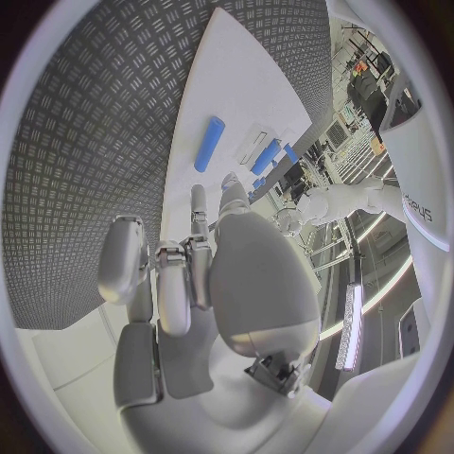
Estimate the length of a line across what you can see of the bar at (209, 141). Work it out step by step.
Real size ~ 4.9 cm
Opposite edges: (199, 171), (218, 118)
Size in pixels = sqrt((218 - 199)**2 + (171 - 118)**2) = 56 px
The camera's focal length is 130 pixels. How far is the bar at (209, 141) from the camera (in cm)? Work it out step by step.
Distance from the camera = focal length * real size / size in pixels = 130 * 4.9 / 56 = 11.4 cm
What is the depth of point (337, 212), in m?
0.347
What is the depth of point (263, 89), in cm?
10.2
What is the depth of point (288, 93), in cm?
12.5
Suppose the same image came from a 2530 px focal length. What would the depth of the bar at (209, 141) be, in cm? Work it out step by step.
Distance from the camera = focal length * real size / size in pixels = 2530 * 4.9 / 56 = 221.4 cm
